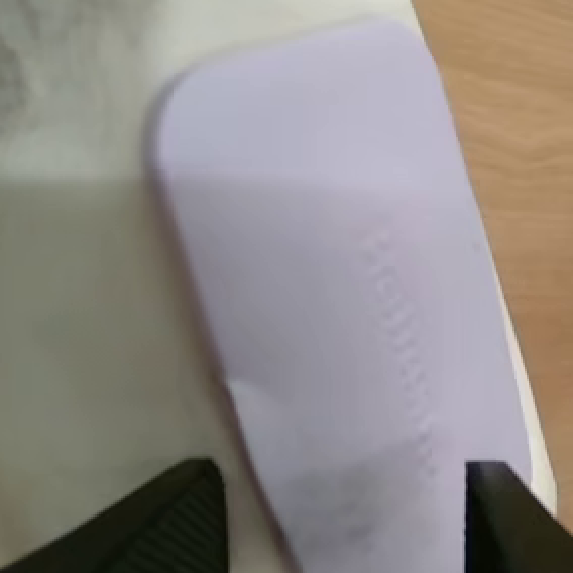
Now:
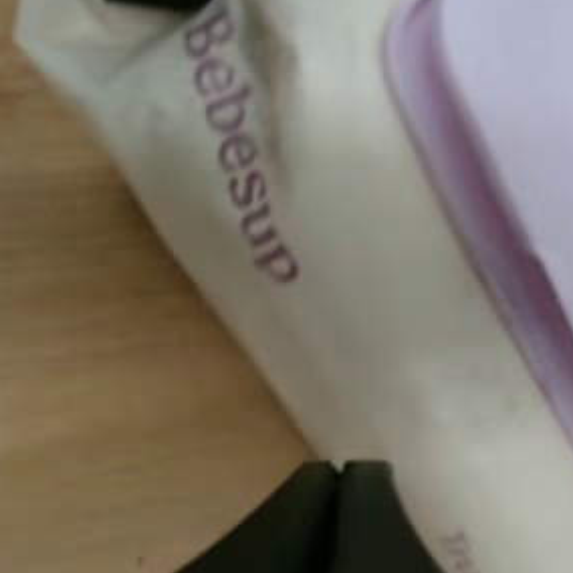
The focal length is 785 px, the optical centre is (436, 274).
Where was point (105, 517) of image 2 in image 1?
out of view
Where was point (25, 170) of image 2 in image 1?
out of view
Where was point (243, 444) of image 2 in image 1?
out of view
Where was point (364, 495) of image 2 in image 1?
on the gripper
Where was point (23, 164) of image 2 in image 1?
out of view
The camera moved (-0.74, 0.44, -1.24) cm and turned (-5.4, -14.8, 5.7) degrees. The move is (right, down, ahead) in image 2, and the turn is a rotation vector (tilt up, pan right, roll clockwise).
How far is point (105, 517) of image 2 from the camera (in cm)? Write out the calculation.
In image 1: out of view, so can't triangulate
Depth by eye ≈ 19.0 cm
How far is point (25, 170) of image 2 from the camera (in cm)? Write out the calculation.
In image 1: out of view, so can't triangulate
Depth by eye ≈ 18.1 cm
